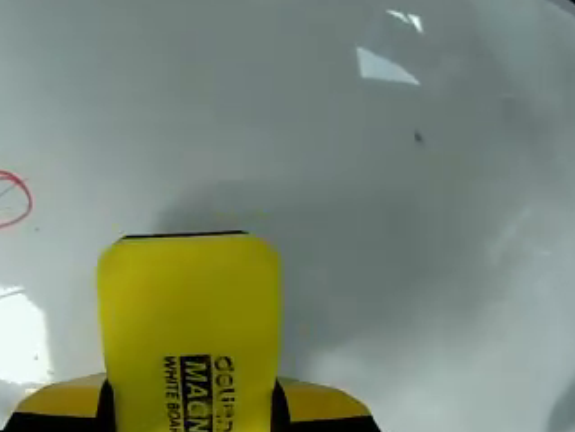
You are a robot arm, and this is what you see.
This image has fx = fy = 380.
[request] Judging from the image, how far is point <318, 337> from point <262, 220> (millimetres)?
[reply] 54 millimetres
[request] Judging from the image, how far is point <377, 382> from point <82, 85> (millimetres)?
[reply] 181 millimetres
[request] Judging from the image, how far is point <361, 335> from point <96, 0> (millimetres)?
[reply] 187 millimetres
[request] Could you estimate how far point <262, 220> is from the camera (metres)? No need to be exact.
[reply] 0.15 metres
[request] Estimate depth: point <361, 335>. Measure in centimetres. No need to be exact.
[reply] 16 centimetres
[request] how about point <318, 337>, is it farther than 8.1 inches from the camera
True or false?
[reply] false
